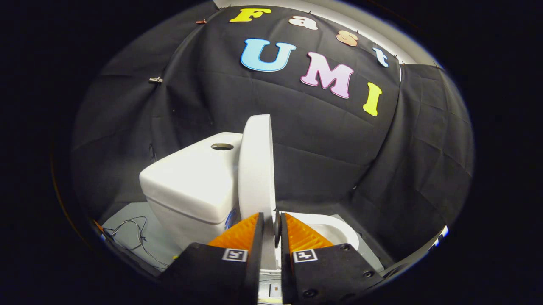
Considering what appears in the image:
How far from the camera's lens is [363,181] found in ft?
3.620

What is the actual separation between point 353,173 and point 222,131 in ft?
3.513

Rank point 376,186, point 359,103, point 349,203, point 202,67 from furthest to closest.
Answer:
1. point 349,203
2. point 376,186
3. point 359,103
4. point 202,67

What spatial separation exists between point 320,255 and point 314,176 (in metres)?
0.974

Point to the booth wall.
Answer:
[415, 170]

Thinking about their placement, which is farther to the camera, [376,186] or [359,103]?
[376,186]

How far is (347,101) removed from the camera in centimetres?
79.2

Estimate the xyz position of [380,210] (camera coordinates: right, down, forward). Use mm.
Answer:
(917, 522, 867)

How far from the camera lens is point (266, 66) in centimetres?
67.4

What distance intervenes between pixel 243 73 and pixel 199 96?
32.3 cm

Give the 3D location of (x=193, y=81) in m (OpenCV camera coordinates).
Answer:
(-0.538, -0.577, 0.655)

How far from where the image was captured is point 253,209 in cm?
13.9

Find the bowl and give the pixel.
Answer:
[335,231]

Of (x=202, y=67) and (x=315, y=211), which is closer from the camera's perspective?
(x=202, y=67)

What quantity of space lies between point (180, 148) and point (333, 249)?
3.625 ft

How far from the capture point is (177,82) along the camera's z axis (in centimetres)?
63.2

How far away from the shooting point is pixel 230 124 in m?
0.790

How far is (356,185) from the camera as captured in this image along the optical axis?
1.128 m

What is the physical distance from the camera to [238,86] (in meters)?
0.704
